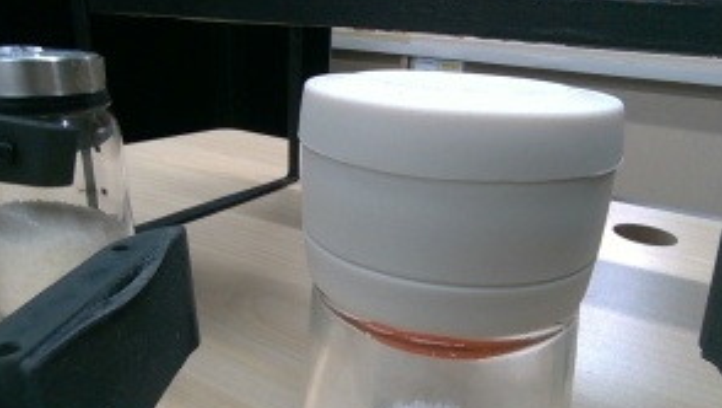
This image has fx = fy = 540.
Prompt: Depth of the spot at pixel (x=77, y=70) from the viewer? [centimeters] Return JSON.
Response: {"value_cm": 24.0}

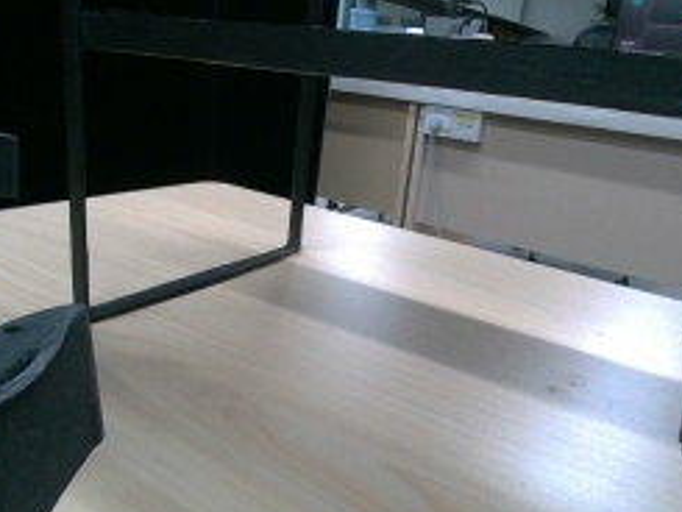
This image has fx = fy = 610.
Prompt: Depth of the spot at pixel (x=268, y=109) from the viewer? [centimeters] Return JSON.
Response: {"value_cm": 157.2}

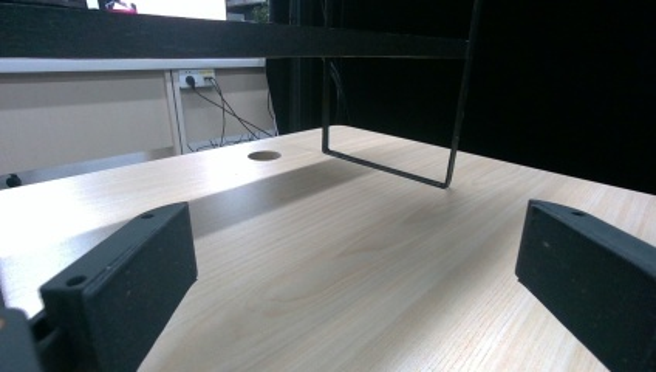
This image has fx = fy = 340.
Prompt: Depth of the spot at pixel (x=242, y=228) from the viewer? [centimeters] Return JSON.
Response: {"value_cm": 30.2}

